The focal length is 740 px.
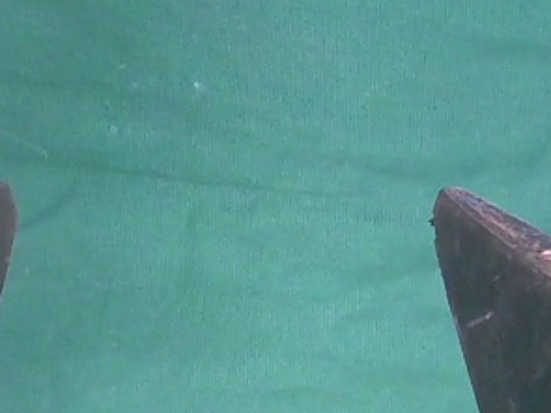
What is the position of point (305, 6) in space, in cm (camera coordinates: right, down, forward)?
(1.1, -7.1, 25.6)

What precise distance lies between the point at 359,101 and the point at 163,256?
0.296 feet

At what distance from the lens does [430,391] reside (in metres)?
0.301

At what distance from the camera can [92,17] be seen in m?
0.238

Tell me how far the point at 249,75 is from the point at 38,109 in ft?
0.241

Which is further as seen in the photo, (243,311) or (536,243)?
(243,311)

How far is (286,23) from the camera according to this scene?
0.256 m

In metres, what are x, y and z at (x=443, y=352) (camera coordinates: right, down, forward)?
(0.065, 0.056, 0.299)

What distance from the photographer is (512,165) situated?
0.290 metres

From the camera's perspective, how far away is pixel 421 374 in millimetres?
298

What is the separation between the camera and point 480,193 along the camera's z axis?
0.289 m

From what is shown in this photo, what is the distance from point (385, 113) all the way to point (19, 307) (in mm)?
148

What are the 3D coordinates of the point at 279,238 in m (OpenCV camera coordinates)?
(0.001, 0.011, 0.272)

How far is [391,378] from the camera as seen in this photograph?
295mm

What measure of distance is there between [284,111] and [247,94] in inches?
0.59

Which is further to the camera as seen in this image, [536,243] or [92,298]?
[92,298]

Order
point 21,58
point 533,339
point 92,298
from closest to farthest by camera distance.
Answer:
point 533,339
point 21,58
point 92,298

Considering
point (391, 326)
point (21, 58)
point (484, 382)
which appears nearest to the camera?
point (484, 382)

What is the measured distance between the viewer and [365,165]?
0.274 metres

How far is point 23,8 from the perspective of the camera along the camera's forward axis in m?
0.232

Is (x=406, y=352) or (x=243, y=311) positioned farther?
(x=406, y=352)

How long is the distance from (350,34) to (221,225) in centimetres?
8.3

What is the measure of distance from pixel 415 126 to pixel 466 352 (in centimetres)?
15.1
